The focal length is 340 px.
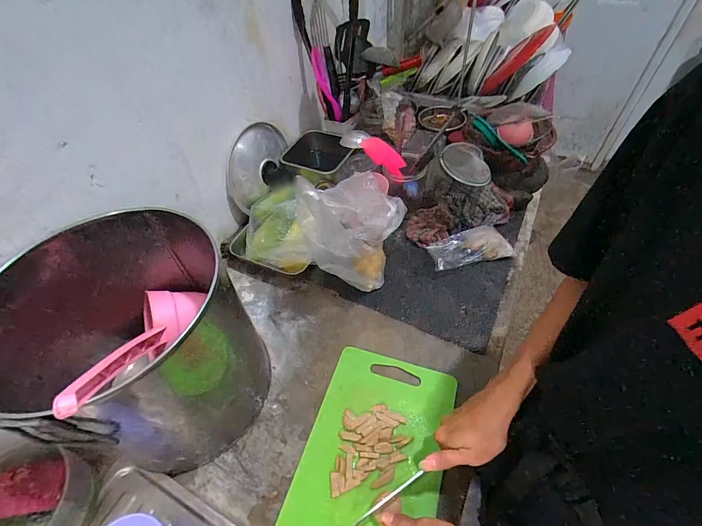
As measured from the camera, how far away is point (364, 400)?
55.3 cm

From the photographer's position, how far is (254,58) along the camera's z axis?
2.322ft

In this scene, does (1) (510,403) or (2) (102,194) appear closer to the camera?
(1) (510,403)

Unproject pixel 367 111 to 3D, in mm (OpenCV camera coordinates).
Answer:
(38, -357, 798)

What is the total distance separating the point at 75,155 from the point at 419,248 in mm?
595

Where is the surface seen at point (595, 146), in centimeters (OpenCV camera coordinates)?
(138.9, -65.8, 192.1)

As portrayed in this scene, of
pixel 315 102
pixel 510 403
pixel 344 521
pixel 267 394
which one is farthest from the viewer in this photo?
pixel 315 102

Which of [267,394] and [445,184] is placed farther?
[445,184]

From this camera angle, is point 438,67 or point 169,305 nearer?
point 169,305

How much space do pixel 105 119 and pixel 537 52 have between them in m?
1.044

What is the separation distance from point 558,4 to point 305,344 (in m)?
1.383

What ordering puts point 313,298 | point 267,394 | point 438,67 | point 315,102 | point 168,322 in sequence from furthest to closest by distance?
1. point 438,67
2. point 315,102
3. point 313,298
4. point 267,394
5. point 168,322

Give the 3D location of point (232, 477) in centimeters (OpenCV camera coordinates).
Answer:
(-17.6, 31.8, 50.3)

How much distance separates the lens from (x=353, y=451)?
0.506 meters

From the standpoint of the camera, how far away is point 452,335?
0.619 meters

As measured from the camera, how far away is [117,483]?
19.55 inches

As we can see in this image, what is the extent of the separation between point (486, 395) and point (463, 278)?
0.966 ft

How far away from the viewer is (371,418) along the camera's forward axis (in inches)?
21.01

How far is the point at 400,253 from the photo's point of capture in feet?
2.355

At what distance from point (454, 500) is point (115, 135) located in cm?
71.1

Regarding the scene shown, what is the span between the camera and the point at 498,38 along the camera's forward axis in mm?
939

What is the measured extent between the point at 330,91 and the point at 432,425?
727mm

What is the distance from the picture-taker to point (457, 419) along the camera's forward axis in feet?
1.410
